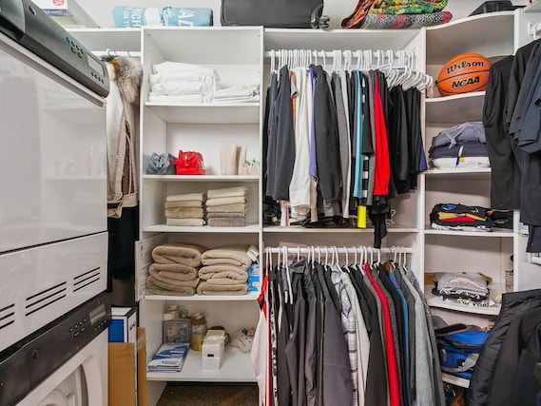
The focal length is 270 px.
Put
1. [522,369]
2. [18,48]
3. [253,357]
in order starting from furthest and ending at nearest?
[253,357], [522,369], [18,48]

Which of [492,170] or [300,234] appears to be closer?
[492,170]

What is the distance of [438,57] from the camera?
1.73 meters

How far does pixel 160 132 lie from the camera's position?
1677mm

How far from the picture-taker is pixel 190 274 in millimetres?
1471

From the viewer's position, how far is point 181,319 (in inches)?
66.8

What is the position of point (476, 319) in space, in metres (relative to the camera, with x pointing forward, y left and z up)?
(1.70, -1.24, -0.70)

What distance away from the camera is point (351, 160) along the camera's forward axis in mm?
1314

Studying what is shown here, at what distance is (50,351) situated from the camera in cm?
60

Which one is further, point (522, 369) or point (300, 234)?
point (300, 234)

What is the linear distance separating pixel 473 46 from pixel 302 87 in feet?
3.64

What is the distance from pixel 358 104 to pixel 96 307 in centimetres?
134

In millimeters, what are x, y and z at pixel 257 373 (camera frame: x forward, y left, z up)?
(1281, 65, -800)

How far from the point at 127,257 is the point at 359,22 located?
5.79 ft

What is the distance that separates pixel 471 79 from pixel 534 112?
17.7 inches

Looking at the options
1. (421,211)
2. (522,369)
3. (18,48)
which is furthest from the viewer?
(421,211)

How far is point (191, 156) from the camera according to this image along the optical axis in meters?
1.56

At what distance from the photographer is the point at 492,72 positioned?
4.42ft

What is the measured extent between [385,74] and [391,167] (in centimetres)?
48

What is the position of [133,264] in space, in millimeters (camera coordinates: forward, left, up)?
(1445, 743, -334)

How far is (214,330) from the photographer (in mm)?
1721

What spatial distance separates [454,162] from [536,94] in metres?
0.44
